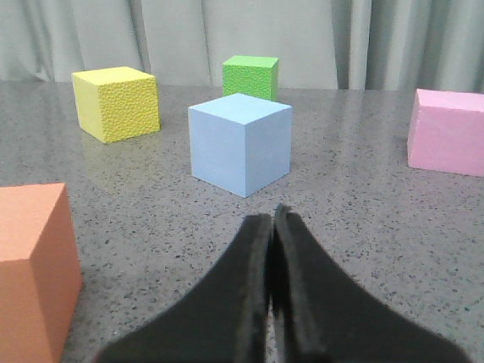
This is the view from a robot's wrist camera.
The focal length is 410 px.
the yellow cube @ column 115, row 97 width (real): 8.3cm
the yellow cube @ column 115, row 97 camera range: 40.1cm
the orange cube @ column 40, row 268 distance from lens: 16.2cm
